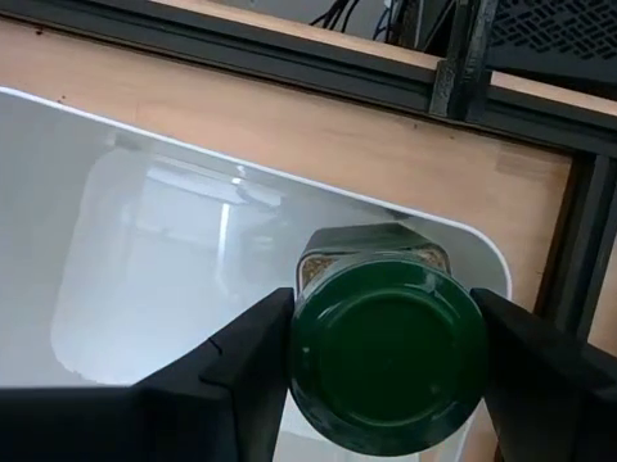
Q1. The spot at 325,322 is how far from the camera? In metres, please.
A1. 0.082 metres

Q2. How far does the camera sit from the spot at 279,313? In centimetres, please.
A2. 8.8 centimetres

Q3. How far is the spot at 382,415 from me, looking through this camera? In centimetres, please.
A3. 8.2 centimetres

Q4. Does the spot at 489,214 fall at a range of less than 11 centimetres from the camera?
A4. no

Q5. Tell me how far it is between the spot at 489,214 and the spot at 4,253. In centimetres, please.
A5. 21.8 centimetres

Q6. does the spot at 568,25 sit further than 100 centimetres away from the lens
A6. no

